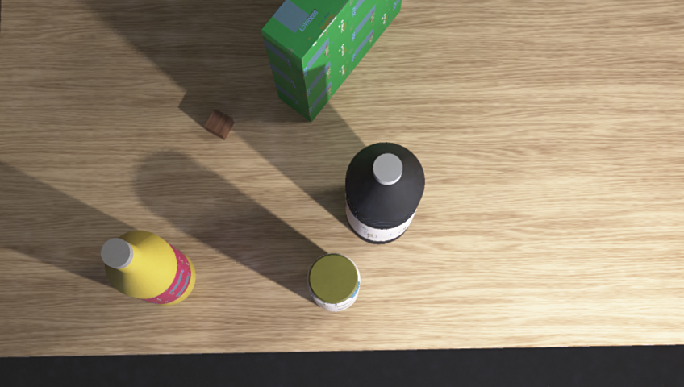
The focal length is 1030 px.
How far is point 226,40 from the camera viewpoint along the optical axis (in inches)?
55.01

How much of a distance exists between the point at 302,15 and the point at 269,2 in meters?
0.320

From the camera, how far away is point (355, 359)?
194.8cm

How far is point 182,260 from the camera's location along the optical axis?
1.253 metres

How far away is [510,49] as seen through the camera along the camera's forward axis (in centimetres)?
139.3

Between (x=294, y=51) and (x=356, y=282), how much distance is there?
0.928 ft

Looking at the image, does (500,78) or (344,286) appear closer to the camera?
(344,286)

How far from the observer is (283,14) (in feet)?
3.608

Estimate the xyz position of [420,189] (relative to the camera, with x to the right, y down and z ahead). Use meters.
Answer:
(0.086, -0.005, 1.119)

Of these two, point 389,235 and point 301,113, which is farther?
point 301,113

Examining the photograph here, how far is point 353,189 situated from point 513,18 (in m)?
0.431

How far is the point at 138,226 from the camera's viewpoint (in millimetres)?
1357

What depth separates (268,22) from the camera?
109.8cm

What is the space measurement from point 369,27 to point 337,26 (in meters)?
0.169

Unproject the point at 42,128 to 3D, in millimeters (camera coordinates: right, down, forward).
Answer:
(-403, -87, 1379)

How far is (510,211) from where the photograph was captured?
1357 mm

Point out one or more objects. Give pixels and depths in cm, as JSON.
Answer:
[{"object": "jar", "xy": [333, 281], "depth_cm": 119.4}]
